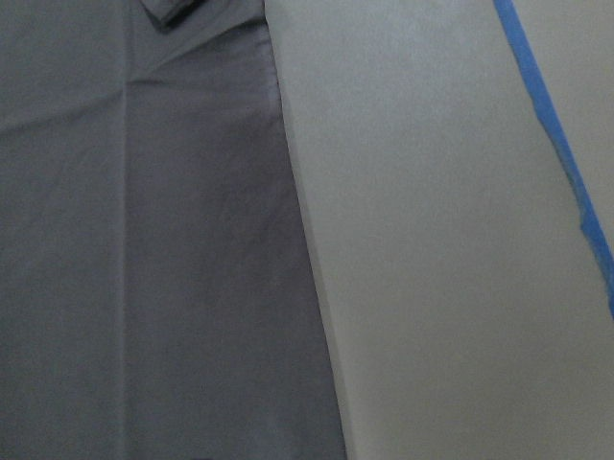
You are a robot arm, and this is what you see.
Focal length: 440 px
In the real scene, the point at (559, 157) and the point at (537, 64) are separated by 0.056 meters, point to point.
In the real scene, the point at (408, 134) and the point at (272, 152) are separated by 0.083 meters, point to point.
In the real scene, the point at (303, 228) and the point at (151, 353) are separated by 0.120 meters, point to point.
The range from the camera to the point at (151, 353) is 0.270 meters.
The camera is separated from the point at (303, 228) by 0.264 meters.
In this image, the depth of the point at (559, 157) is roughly 0.237 meters.
